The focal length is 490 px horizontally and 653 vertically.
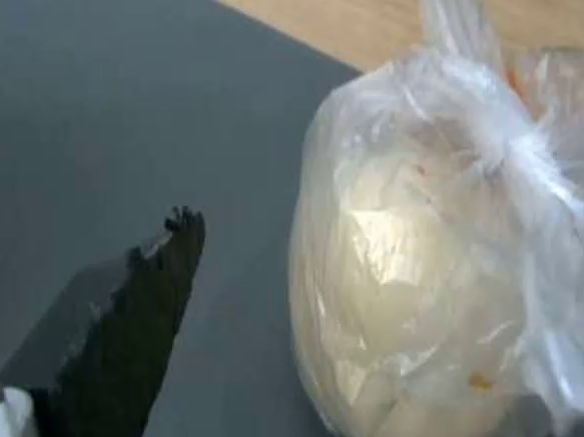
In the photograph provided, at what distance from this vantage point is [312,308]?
125 millimetres

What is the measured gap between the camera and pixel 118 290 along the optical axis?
0.093m

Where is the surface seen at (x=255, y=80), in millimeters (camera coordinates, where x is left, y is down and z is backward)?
(16, -49, -243)

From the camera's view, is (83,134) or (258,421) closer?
(258,421)

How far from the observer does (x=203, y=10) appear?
271 mm

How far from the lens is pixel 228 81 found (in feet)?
0.797

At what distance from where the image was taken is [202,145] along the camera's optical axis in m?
0.224

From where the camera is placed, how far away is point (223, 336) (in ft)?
0.589

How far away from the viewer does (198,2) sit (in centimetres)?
27.6

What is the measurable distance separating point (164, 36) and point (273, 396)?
0.522ft

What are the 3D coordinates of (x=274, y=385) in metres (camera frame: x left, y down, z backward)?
(0.005, 0.043, -0.169)

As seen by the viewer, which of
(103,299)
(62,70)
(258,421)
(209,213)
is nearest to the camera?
(103,299)

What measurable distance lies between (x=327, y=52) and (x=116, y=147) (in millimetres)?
103

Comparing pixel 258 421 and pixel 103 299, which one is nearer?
pixel 103 299

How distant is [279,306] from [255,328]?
10 mm

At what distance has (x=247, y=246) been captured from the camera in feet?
0.647

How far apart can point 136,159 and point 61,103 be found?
48 millimetres

